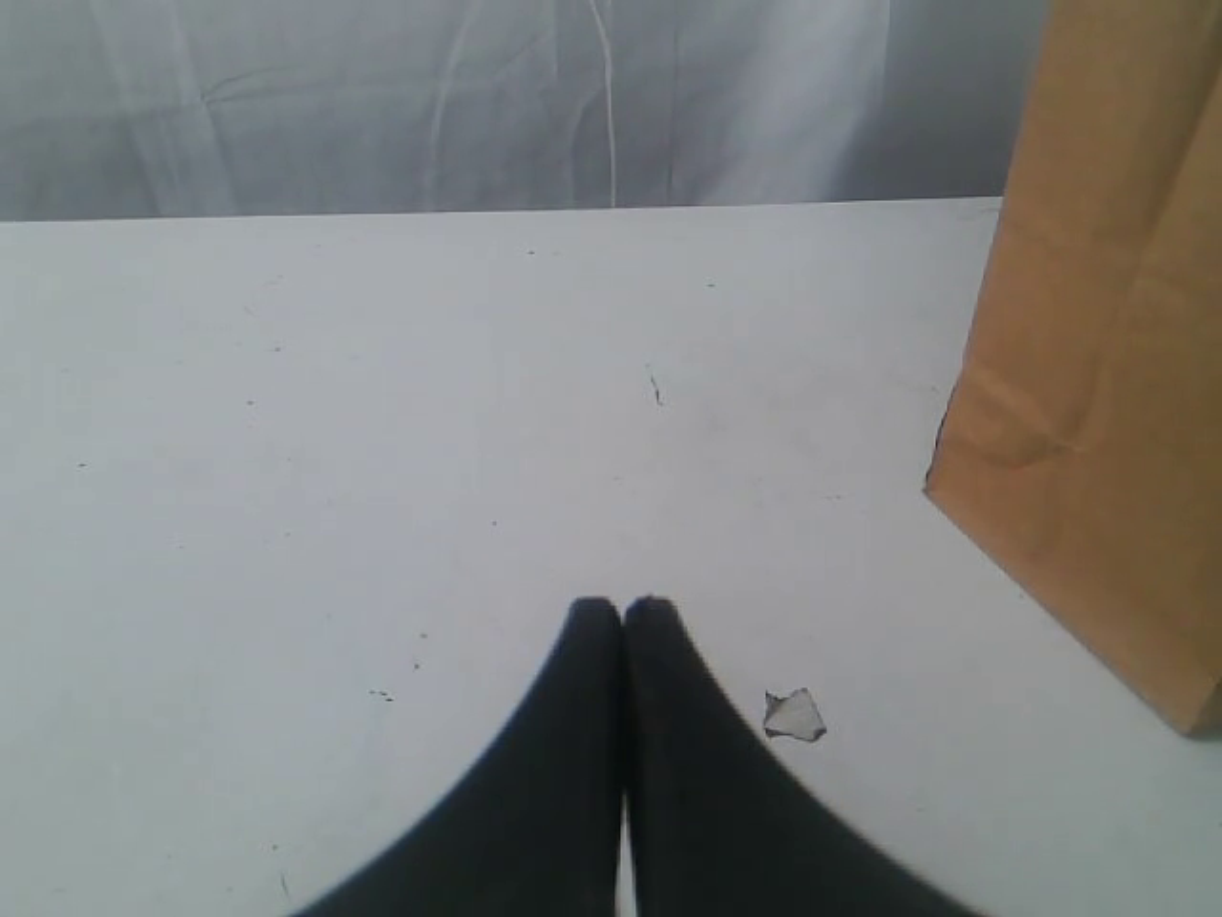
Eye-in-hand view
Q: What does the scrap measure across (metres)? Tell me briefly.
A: Just about 0.019 metres.
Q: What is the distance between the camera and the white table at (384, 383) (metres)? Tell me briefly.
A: Approximately 0.499 metres.
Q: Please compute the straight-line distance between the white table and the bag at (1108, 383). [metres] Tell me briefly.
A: Around 0.339 metres, point to point.
